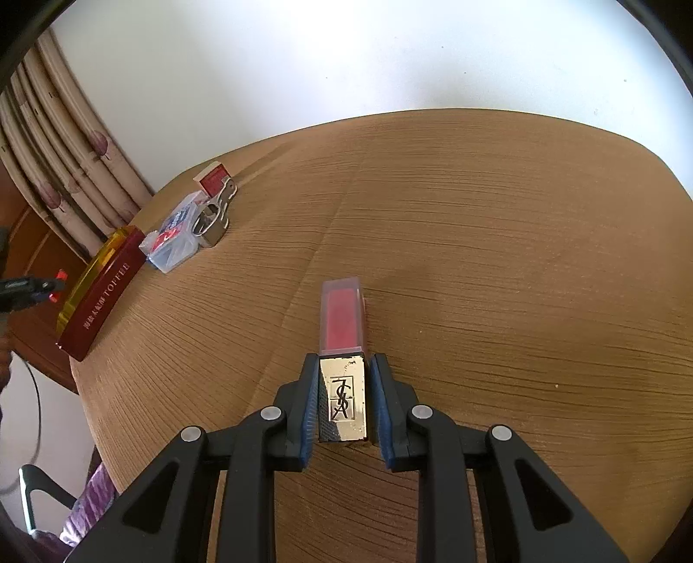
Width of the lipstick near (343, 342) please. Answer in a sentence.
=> A grasp on the lipstick near (343, 342) requires a jaw opening of about 19 millimeters.
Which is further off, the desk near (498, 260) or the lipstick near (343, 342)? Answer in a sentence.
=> Between the lipstick near (343, 342) and the desk near (498, 260), the one that lies farther from the camera is the desk.
